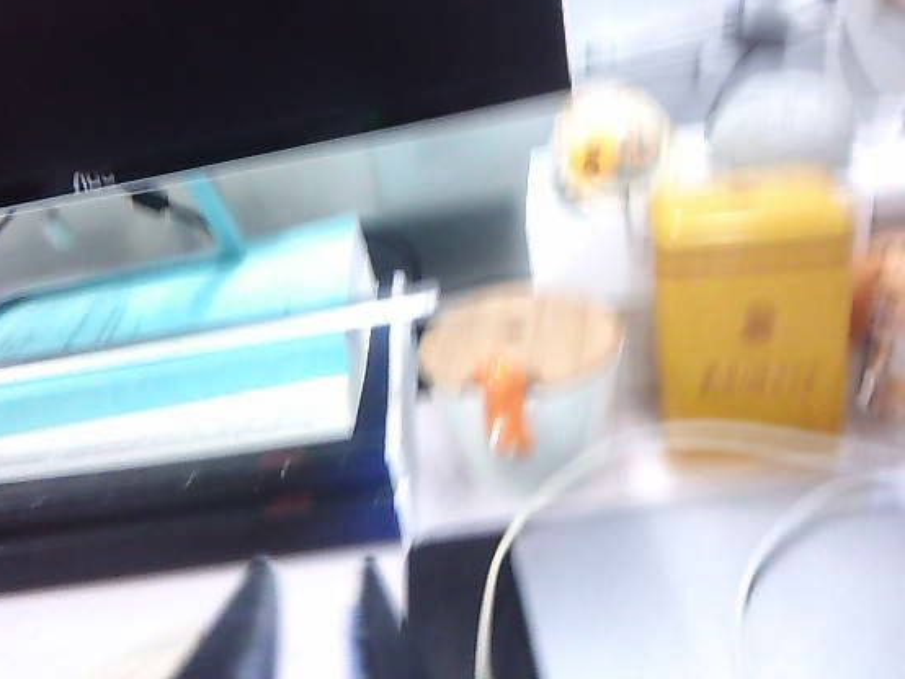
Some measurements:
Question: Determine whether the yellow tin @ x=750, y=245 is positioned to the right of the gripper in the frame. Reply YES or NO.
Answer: YES

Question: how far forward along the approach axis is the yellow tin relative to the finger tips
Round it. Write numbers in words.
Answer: nine inches

